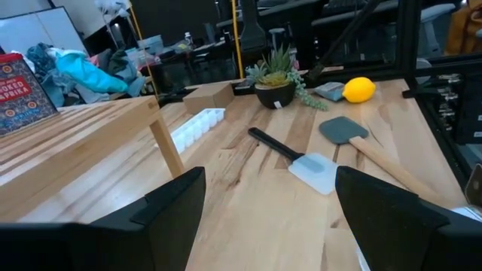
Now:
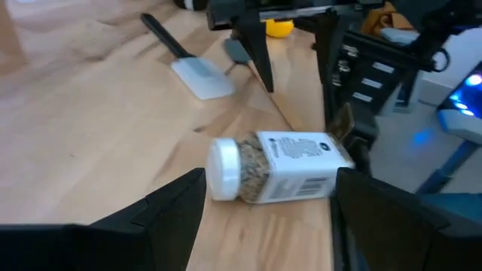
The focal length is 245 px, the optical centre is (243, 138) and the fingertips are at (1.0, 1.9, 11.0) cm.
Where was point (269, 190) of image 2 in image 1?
out of view
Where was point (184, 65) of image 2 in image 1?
[299, 166]
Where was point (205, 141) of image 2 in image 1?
[344, 234]
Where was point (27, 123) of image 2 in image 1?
[215, 253]
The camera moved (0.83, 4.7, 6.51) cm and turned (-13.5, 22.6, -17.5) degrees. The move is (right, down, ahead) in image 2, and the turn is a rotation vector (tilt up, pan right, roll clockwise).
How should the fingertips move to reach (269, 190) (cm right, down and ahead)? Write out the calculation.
In image 1: out of view, so can't triangulate
Estimated depth ≈ 17.1 cm
Right of the camera = (x − centre x) × depth / focal length = (269 − 243) × 17.1 / 245 = 1.8 cm
Down from the camera = (y − centre y) × depth / focal length = (190 − 138) × 17.1 / 245 = 3.6 cm
From the fingertips = (right, down, depth) − fingertips = (1.8, 3.6, 17.1) − (1.0, 1.9, 11.0) = (0.8, 1.7, 6.1) cm
Between the fingers? no
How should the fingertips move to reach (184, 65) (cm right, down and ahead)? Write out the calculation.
In image 1: (299, 166)
Lens distortion: small
Without the rotation = (299, 166) rotated by (13.5, -22.6, 17.5) degrees = (200, 109)
Parallax in y = 109 − 65 = 44 px
Pixels from centre = 109 − 138 = -29 px
Depth = (focal length × move down − pixels from centre × move ahead) / parallax = (245 × 4.7 − (-29) × 6.51) / 44 = (1151.5 − (-188.79)) / 44 = 1340.29 / 44 = 30.5 cm
Right of the camera = (x − centre x) × depth / focal length = (184 − 243) × 30.5 / 245 = -7.3 cm
Down from the camera = (y − centre y) × depth / focal length = (65 − 138) × 30.5 / 245 = -9.1 cm
From the fingertips = (right, down, depth) − fingertips = (-7.3, -9.1, 30.5) − (1.0, 1.9, 11.0) = (-8.3, -11.0, 19.5) cm
Between the fingers? no
